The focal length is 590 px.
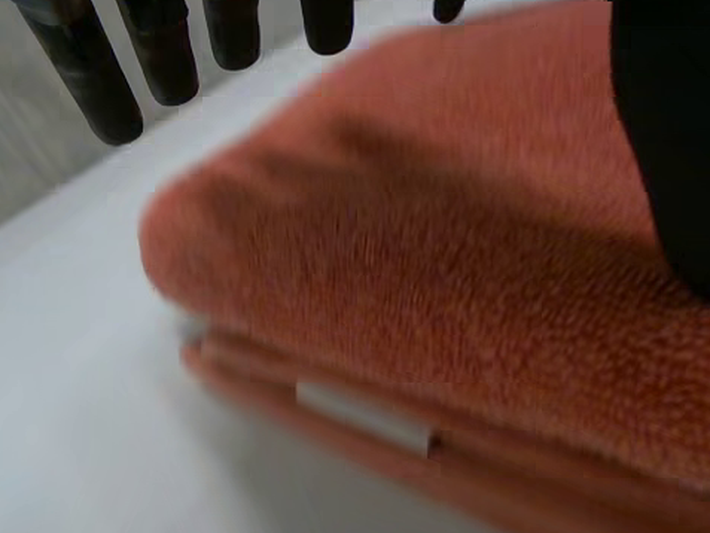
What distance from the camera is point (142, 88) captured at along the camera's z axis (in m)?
0.641

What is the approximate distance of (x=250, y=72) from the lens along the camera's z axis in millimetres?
676

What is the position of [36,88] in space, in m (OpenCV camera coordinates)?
(-0.324, -0.181, 0.586)

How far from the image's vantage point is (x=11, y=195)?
1.944 feet

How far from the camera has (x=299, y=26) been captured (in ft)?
2.410

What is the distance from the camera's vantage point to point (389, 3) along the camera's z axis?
68.0 centimetres

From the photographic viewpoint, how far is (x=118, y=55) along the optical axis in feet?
2.039

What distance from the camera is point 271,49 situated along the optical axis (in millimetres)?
721

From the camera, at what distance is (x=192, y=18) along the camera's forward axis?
0.657 m

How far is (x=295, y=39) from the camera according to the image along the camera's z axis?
0.726 m

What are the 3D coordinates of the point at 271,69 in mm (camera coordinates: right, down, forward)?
(-94, -221, 652)

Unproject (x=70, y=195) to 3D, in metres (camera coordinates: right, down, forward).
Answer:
(-0.285, -0.071, 0.578)
